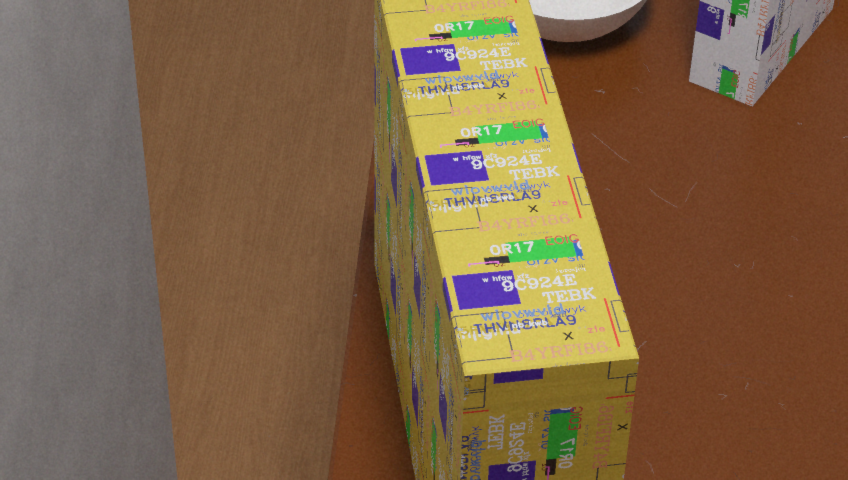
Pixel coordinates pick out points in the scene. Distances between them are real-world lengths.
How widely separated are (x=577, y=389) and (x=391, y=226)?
7.15 inches

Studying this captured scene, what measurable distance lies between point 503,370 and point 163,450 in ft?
3.426

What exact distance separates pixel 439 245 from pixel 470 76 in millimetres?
89

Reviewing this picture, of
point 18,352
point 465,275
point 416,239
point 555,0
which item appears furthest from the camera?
point 18,352

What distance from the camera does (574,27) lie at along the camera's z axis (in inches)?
39.07

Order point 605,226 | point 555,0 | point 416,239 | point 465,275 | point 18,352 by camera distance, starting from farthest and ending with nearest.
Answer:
point 18,352
point 555,0
point 605,226
point 416,239
point 465,275

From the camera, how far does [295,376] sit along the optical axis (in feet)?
6.638

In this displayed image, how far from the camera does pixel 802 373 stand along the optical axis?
2.849 feet

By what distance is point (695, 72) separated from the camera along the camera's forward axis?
99.8 centimetres

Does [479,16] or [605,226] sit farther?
[605,226]

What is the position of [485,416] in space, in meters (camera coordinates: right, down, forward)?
(0.020, 0.056, 0.664)

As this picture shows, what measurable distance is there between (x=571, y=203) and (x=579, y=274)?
0.034 m

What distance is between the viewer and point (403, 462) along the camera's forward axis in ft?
2.725

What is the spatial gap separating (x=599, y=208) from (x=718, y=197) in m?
0.055

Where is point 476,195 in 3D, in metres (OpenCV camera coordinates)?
(0.018, -0.015, 0.708)

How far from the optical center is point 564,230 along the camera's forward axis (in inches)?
27.41

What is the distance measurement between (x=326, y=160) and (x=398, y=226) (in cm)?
145.7

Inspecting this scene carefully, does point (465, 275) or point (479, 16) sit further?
point (479, 16)

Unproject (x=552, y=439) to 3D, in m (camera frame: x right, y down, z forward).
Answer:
(0.042, 0.065, 0.677)

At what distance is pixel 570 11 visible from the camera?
40.82 inches

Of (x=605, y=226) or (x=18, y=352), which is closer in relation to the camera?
(x=605, y=226)

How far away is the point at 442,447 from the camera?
28.52 inches

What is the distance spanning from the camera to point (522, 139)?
729mm
